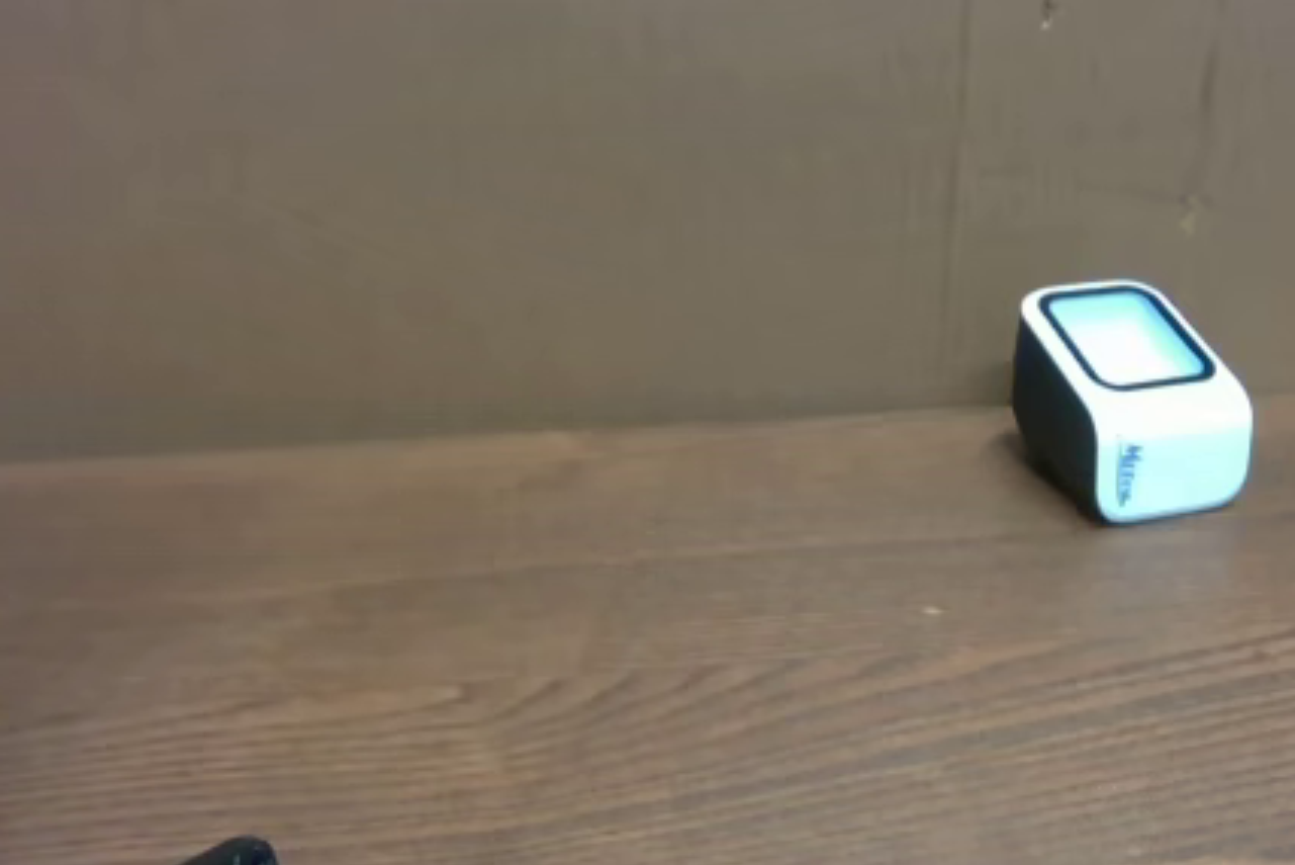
For my lab report, what is the width of the white barcode scanner?
(A) 0.08 m (B) 0.12 m
B
Say the depth of the white barcode scanner.
(A) 0.48 m (B) 0.32 m
A
